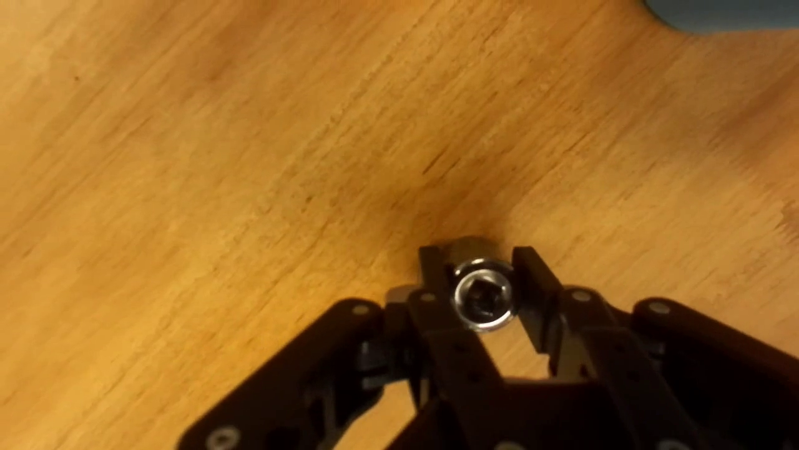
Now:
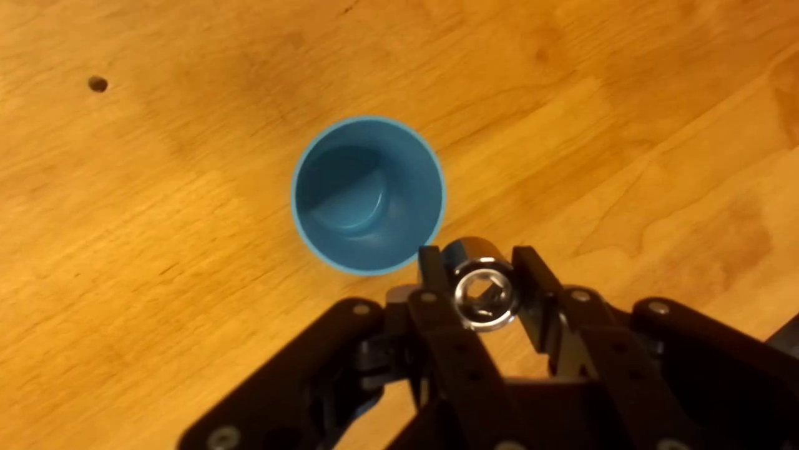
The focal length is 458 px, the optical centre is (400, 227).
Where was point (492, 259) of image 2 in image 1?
moved
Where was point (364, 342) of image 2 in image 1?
on the gripper
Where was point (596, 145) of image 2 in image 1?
out of view
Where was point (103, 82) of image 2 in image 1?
out of view
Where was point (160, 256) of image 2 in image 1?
[409, 148]
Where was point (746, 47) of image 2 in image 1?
out of view
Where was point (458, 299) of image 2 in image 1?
moved
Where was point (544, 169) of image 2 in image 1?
out of view
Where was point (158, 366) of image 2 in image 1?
hidden
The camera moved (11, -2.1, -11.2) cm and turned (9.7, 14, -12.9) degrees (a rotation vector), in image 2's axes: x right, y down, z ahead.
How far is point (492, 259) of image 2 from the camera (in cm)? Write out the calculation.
Same point in image 1: it moved, so can't triangulate
Estimated depth: about 15.9 cm
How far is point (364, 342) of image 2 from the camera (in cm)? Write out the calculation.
Same point in image 1: it moves with the camera, so can't triangulate
Estimated depth: about 11.1 cm
